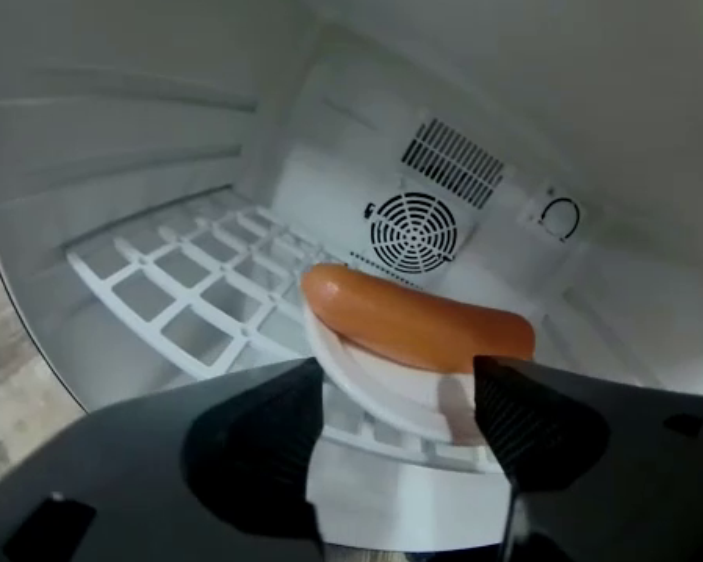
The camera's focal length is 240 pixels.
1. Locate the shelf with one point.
(196, 293)
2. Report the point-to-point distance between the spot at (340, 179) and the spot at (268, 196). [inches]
3.0 inches
